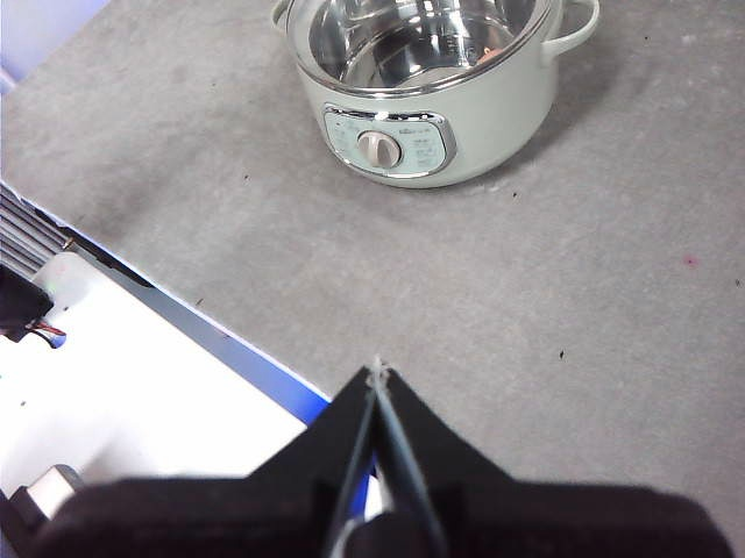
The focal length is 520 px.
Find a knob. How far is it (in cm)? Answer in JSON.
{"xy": [378, 148], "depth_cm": 44.1}
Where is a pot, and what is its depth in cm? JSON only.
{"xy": [427, 90], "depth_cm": 40.4}
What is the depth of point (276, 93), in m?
0.643
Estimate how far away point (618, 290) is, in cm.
42.9
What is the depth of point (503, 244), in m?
0.474
